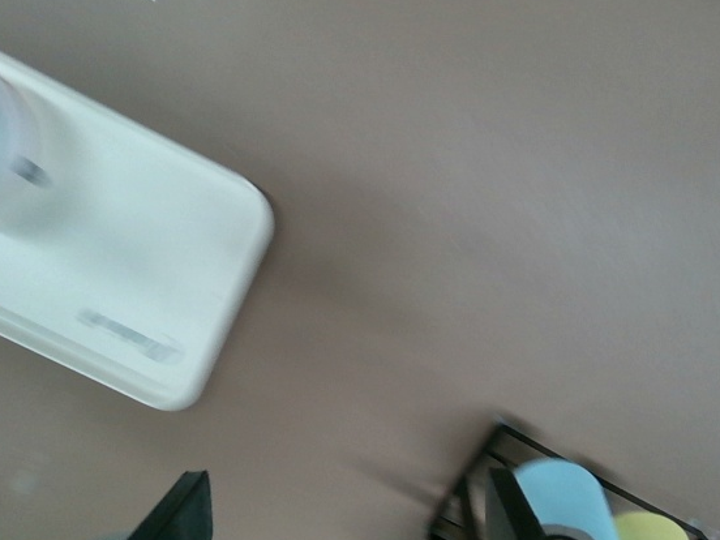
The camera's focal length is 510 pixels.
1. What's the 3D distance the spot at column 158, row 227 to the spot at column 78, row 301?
Straight line: 10.1 cm.
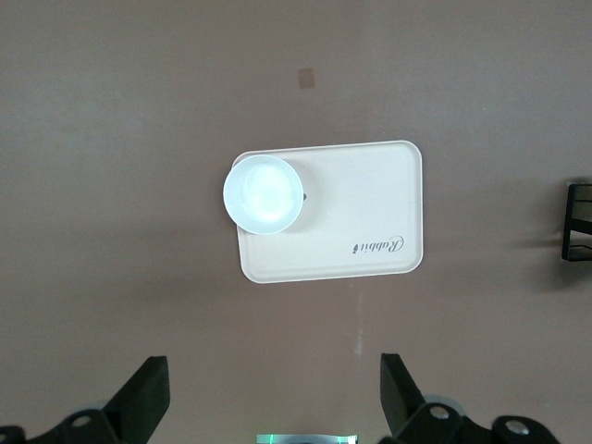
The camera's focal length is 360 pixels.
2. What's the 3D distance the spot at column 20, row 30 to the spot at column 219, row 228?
Straight line: 41.8 cm.
